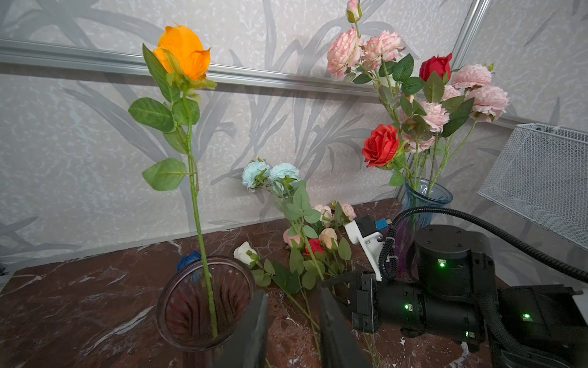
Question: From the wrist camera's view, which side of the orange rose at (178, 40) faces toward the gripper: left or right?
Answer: Right.

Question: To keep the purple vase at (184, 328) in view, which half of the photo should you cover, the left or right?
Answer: Right.

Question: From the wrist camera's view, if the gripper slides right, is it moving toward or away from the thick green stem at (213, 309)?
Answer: Away from.

